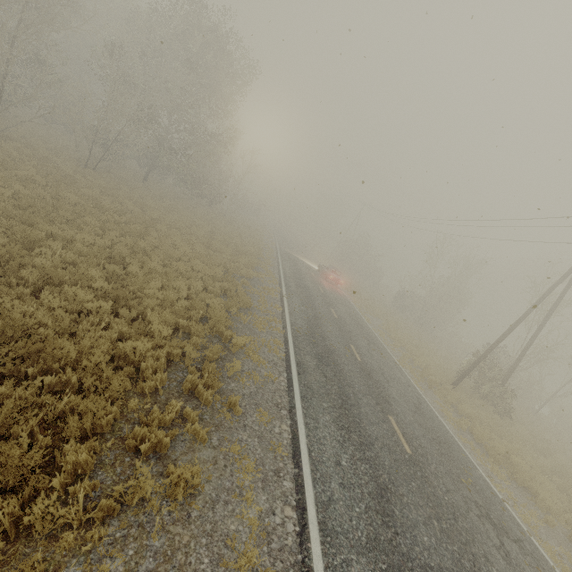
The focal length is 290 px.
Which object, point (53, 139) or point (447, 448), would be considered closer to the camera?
point (447, 448)

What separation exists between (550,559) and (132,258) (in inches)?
612

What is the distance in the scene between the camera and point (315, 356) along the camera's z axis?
11.2m

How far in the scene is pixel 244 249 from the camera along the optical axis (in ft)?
74.8

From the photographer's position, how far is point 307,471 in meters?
6.00

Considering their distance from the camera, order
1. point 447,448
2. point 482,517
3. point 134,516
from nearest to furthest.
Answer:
point 134,516
point 482,517
point 447,448

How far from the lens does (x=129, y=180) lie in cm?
2416

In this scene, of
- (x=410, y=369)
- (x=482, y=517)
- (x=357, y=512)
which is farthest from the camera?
(x=410, y=369)

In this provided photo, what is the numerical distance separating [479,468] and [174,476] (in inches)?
421

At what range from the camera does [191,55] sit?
2166cm

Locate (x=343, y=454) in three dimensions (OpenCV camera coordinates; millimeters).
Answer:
(1399, 4089, 6941)

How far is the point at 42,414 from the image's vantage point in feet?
14.3

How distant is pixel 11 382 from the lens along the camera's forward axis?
15.1 ft

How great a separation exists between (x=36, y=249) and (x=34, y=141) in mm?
17019

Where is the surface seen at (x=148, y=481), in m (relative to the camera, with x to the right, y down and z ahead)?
(-1.87, 2.66, 3.90)

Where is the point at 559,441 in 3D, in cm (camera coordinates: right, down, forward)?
(1782, 1009, 1861)

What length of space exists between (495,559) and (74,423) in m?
9.01

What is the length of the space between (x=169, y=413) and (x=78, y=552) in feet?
7.56

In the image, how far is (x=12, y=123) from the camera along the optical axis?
20922mm

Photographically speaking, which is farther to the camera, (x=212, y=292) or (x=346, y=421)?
(x=212, y=292)

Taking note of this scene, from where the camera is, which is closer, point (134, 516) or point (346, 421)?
point (134, 516)

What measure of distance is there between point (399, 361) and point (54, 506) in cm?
1632

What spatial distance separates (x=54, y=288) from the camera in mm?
7270
